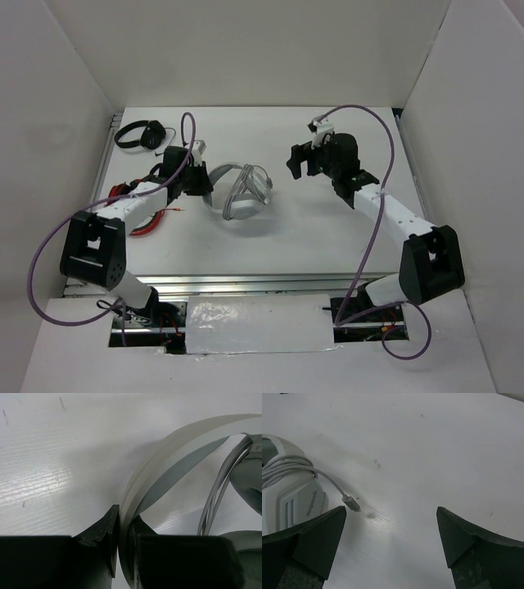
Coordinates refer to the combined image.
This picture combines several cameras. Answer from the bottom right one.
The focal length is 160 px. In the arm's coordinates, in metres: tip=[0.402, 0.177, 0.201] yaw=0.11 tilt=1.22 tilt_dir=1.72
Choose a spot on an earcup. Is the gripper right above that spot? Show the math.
Earcup: pixel (290, 499)
Spot straight below the gripper: (402, 530)
Gap right in the image ≈ -0.127 m
Gap up in the image ≈ 0.022 m
Image right, in the arm's axes = (cos(yaw), sin(yaw)) = (cos(0.11), sin(0.11)) = (0.994, 0.110)
Image up, in the arm's axes = (-sin(yaw), cos(yaw)) = (-0.110, 0.994)
Move = gap right × image right + gap up × image up = -0.127 × (0.994, 0.110) + 0.022 × (-0.110, 0.994) = (-0.129, 0.008) m
Target = tip + move = (0.402, 0.177) + (-0.129, 0.008) = (0.273, 0.185) m
Distance to move = √((-0.129)² + 0.008²) = 0.129 m
Lined up (within 0.02 m)? 0.129 ≥ 0.02, so no
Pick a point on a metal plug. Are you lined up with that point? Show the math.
Metal plug: pixel (350, 502)
Spot straight below the gripper: (402, 530)
Gap right in the image ≈ -0.096 m
Gap up in the image ≈ 0.049 m
Image right, in the arm's axes = (cos(yaw), sin(yaw)) = (cos(0.11), sin(0.11)) = (0.994, 0.110)
Image up, in the arm's axes = (-sin(yaw), cos(yaw)) = (-0.110, 0.994)
Move = gap right × image right + gap up × image up = -0.096 × (0.994, 0.110) + 0.049 × (-0.110, 0.994) = (-0.101, 0.038) m
Target = tip + move = (0.402, 0.177) + (-0.101, 0.038) = (0.301, 0.215) m
Distance to move = √((-0.101)² + 0.038²) = 0.108 m
Lined up (within 0.02 m)? 0.108 ≥ 0.02, so no
